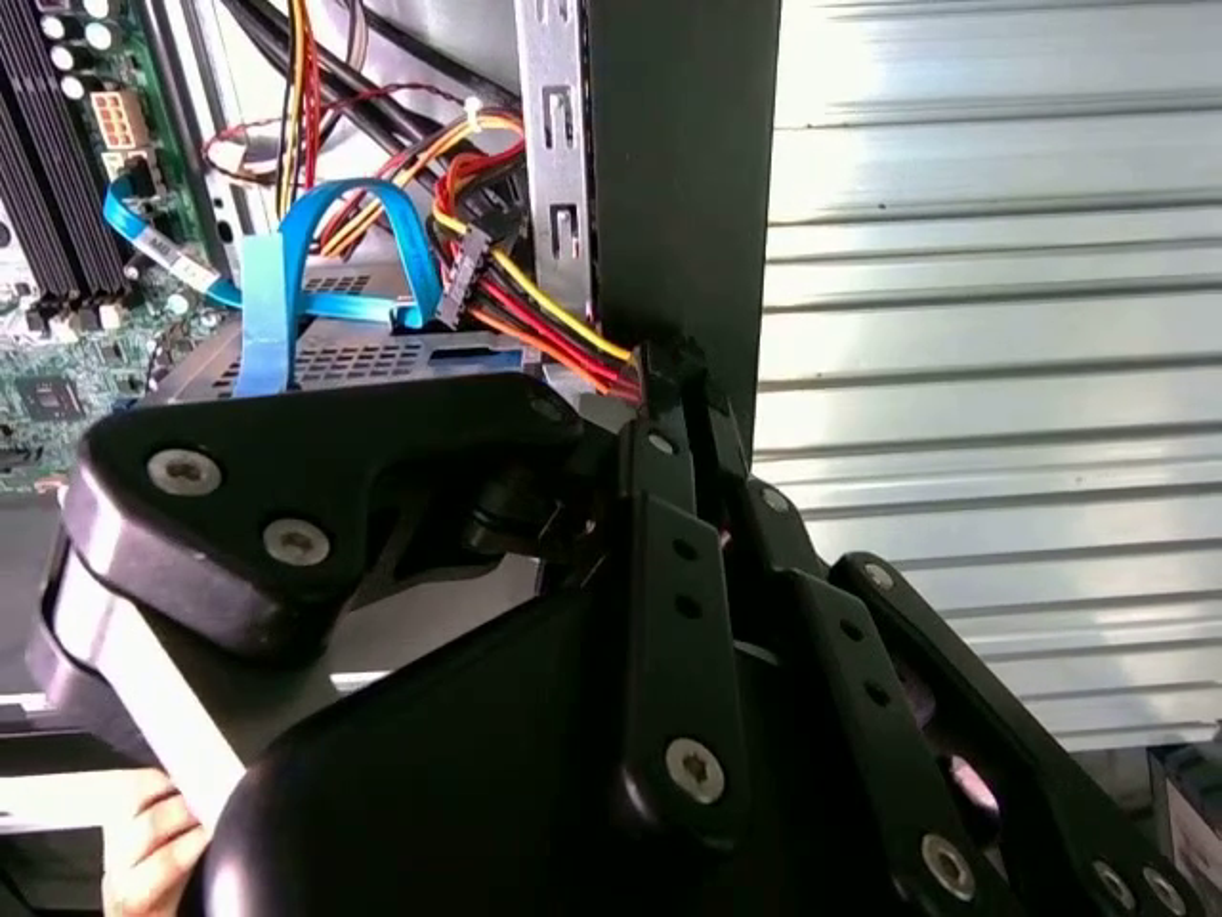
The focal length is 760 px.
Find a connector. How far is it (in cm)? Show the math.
Pixel: (117, 109)
Edges: (97, 126), (143, 112)
Span in pixels = √((143 - 97)² + (126 - 112)²) = 48 px
Real span ≈ 1.6 cm
Depth = focal length · real span / span in pixels = 760 · 1.6 / 48 = 25.3 cm
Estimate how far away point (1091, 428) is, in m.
0.39
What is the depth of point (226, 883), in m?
0.05
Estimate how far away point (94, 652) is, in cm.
7.5
